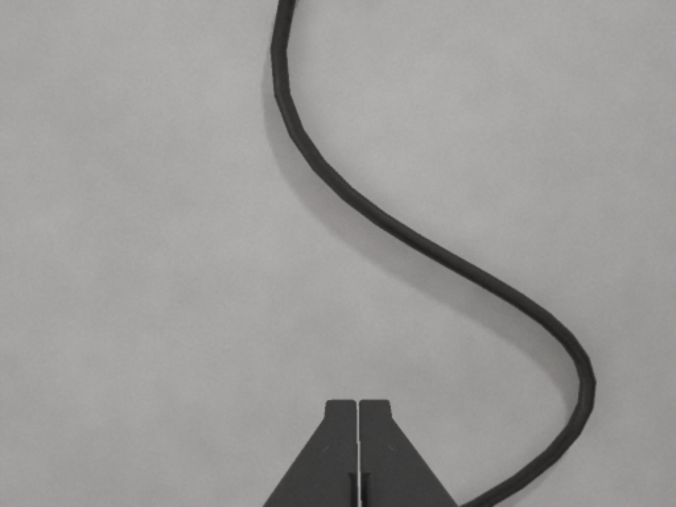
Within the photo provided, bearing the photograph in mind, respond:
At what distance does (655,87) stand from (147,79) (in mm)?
161

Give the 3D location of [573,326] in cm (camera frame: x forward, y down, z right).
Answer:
(18.3, 2.5, 8.0)

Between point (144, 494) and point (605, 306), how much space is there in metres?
0.18

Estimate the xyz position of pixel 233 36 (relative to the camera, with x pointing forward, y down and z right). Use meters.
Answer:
(0.171, -0.069, -0.033)

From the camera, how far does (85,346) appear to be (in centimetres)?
19.0

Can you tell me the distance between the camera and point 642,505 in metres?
0.19

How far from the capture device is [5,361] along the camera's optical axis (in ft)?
0.63

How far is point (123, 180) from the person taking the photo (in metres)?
0.18

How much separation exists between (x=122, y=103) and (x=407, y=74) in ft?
0.30

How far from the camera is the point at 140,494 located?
199mm

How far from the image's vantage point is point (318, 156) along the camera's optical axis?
0.17 metres

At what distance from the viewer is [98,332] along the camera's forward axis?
0.621ft

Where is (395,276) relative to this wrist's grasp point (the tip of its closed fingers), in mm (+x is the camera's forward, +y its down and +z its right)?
(16, -45, 13)

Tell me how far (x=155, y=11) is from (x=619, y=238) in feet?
0.55

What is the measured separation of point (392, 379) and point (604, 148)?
103mm

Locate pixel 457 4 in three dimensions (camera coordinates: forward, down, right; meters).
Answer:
(0.167, -0.077, 0.037)

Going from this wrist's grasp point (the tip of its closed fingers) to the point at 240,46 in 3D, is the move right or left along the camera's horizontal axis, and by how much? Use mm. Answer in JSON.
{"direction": "left", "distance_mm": 37}

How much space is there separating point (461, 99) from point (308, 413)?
119mm

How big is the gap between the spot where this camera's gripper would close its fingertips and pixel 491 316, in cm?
5.9

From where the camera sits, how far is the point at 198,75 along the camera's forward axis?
0.569 feet

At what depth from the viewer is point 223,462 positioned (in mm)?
196
